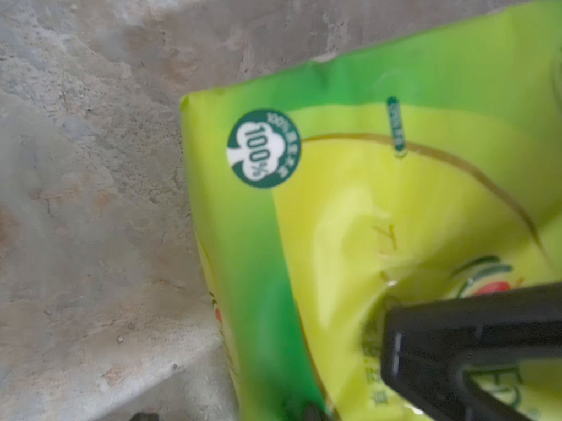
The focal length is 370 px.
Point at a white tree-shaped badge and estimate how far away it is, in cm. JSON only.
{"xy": [262, 147], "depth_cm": 8.9}
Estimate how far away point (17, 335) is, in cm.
12.0
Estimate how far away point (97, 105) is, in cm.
12.1
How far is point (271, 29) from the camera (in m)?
0.132
